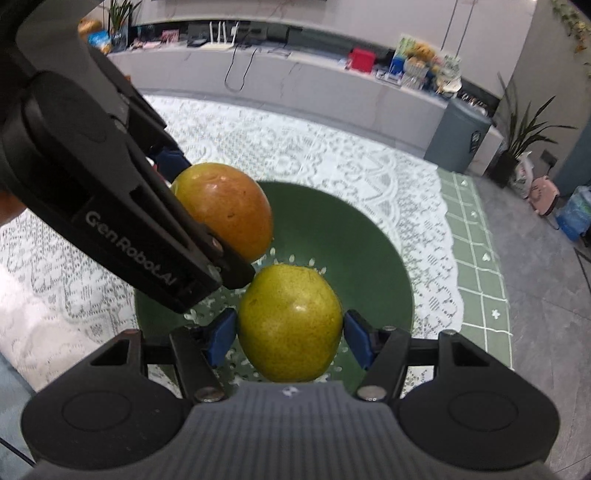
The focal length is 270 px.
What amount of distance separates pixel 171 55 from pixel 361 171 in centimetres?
169.5

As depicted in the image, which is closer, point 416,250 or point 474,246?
point 416,250

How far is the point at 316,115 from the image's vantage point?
1471 mm

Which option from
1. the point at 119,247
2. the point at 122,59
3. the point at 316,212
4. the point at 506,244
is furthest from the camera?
the point at 122,59

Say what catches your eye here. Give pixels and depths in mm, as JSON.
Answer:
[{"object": "blushed pear", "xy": [229, 208], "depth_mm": 136}, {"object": "greener pear", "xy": [289, 323], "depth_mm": 121}]

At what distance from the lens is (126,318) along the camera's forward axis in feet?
0.739

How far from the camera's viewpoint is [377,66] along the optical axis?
4.524 ft

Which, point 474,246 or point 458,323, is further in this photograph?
point 474,246

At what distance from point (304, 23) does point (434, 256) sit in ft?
5.466

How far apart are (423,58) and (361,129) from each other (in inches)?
23.87

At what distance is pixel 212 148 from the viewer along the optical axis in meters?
0.412

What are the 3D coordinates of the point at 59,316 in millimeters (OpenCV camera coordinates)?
(-242, 71, 206)

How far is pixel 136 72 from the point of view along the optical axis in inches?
57.49

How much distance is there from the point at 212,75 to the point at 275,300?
1749 millimetres

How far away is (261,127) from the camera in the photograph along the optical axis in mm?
475

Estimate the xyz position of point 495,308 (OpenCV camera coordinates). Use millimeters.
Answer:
(274, 81, 293)

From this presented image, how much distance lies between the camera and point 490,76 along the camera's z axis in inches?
44.16

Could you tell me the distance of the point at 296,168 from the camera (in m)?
0.405
